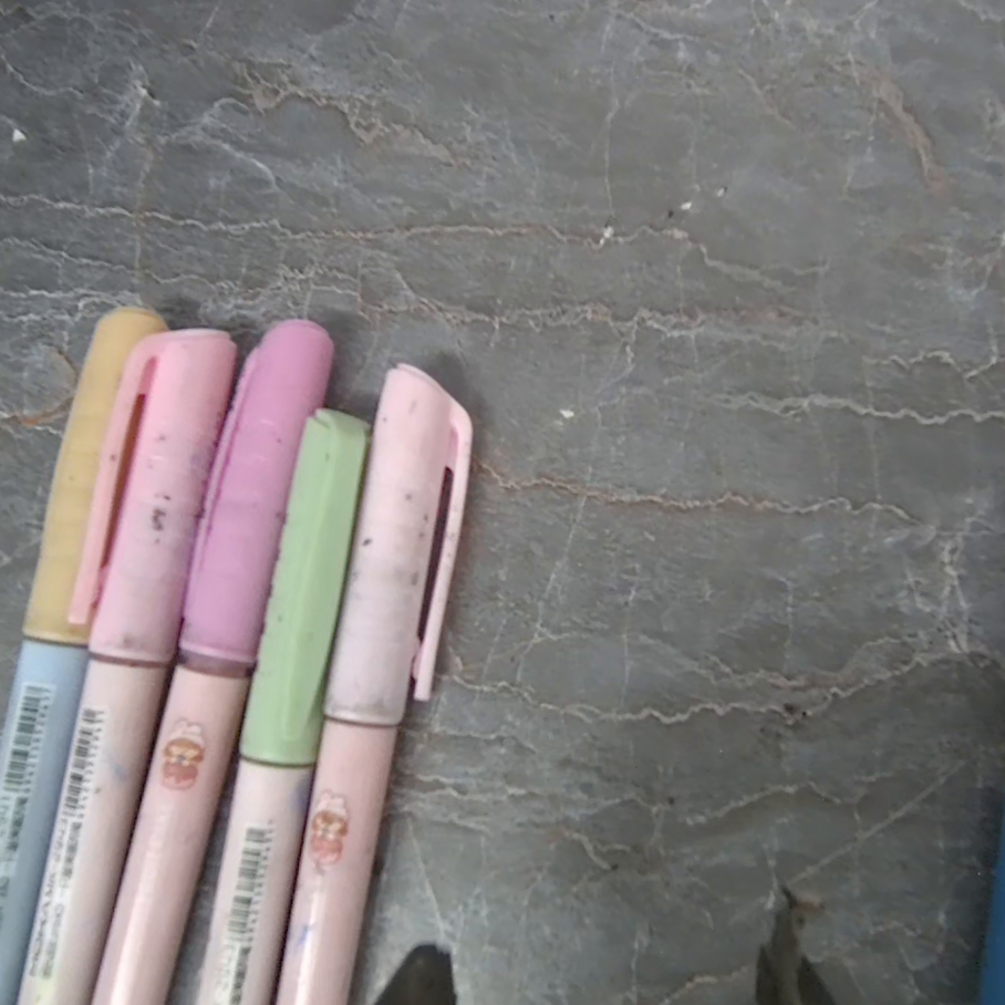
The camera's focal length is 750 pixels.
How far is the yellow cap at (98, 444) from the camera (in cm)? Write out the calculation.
True span ≈ 5.8 cm
Opposite edges: (49, 641), (133, 307)
Apparent span = sqrt((133 - 49)^2 + (641 - 307)^2) = 344 px
Distance from the camera = focal length * true span / apparent span = 750 * 5.8 / 344 = 12.6 cm
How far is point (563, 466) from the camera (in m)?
0.140
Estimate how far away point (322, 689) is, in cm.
12.8
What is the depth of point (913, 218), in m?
0.141
